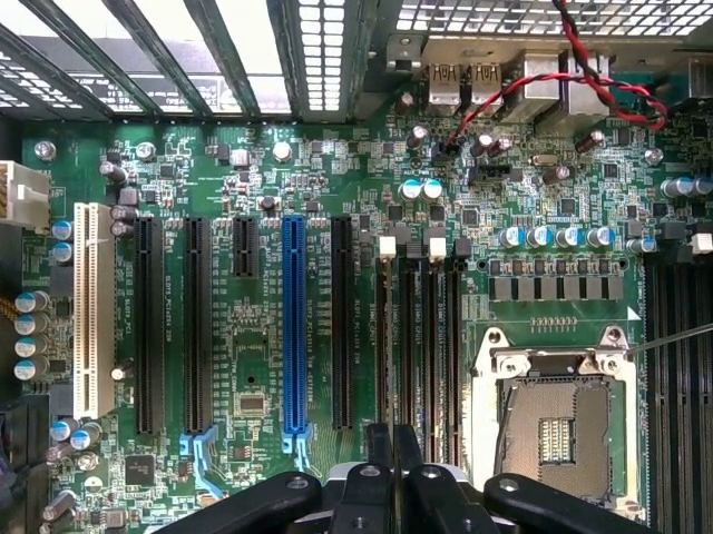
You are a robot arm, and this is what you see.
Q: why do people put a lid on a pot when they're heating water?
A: it keeps the heat in so the water boils faster.
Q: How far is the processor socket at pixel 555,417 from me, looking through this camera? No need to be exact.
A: Close to 20 centimetres.
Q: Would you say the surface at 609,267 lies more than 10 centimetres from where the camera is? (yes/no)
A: yes
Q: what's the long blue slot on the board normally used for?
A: plugging in an expansion card
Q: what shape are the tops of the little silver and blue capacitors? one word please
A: round
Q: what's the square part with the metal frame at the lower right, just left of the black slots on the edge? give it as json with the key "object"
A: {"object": "cpu socket"}
